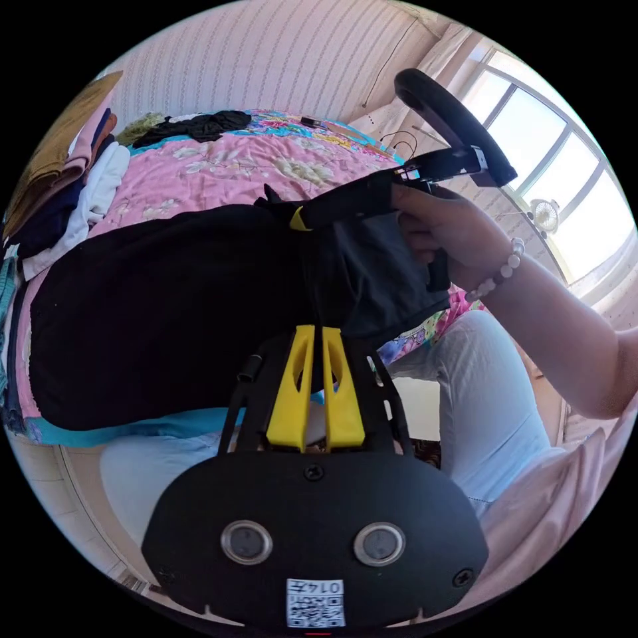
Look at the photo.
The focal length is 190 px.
What's the depth to point (452, 327)? -> Depth: 37.6 cm.
What's the depth of point (363, 416) in this frame? -> I'd say 6.8 cm.
i need the depth for point (294, 189) -> Its depth is about 32.9 cm.
Let me know the depth of point (392, 354). -> Looks like 31.6 cm.
So how far is point (445, 423) from point (294, 189)? -> My estimate is 54.0 cm.
